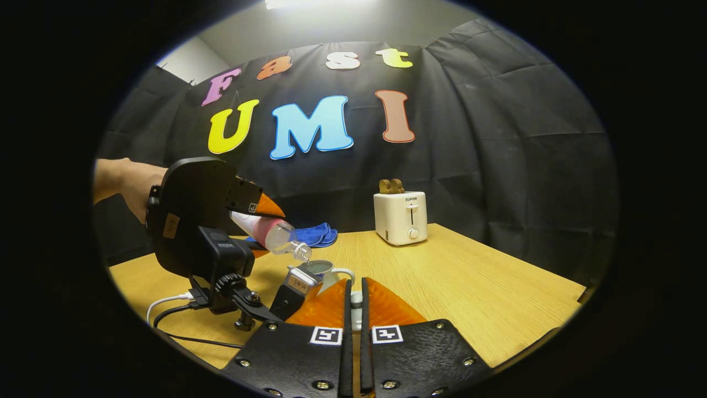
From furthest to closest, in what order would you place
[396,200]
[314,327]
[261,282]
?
1. [396,200]
2. [261,282]
3. [314,327]

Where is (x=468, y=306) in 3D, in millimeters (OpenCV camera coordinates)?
(153, 156, 159)

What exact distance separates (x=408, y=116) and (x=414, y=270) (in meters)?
0.738

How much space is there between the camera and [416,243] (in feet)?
1.594

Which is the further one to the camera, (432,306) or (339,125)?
(339,125)

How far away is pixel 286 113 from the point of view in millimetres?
698

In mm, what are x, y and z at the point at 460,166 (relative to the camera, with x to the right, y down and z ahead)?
(461, -184, 650)

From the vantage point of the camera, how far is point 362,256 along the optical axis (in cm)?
43.7

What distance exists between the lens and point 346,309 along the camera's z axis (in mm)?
89

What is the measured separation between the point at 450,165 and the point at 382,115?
1.293 feet

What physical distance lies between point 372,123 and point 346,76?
0.388 meters

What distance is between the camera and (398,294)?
0.238m

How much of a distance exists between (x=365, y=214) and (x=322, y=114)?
544 millimetres

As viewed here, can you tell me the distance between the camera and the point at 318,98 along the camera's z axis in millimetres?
702

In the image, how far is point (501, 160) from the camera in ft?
1.637

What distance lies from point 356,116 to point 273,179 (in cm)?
48.4

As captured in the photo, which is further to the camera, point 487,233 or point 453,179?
point 453,179

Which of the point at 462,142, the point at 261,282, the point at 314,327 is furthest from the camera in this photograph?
the point at 462,142

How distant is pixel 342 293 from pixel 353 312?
2.4 centimetres

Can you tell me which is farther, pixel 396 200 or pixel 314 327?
pixel 396 200

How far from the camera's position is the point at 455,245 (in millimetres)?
405

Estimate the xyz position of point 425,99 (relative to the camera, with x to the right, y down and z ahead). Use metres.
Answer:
(0.366, -0.604, 0.700)

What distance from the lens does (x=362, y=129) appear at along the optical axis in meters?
0.702
